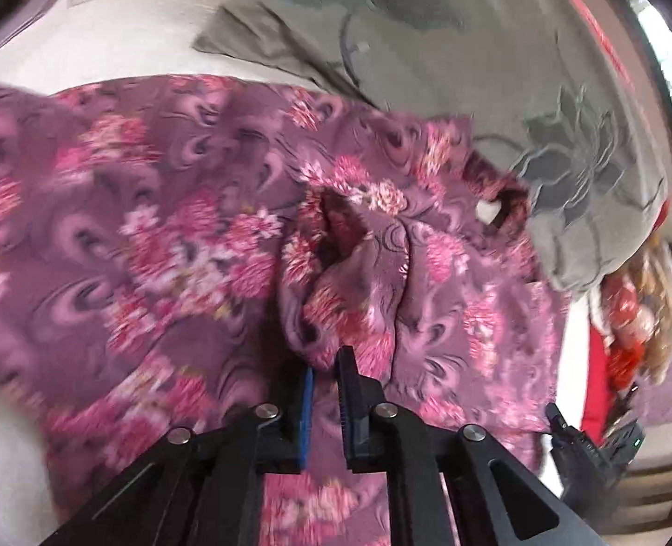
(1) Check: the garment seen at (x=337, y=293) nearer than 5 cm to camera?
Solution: Nope.
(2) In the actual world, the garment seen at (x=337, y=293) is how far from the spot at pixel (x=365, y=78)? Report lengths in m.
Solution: 0.167
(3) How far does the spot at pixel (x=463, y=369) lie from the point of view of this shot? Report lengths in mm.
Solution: 144
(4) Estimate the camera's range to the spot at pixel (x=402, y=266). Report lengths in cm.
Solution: 12.6
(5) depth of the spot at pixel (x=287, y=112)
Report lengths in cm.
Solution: 12.7
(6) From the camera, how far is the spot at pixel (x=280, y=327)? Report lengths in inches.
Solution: 4.3
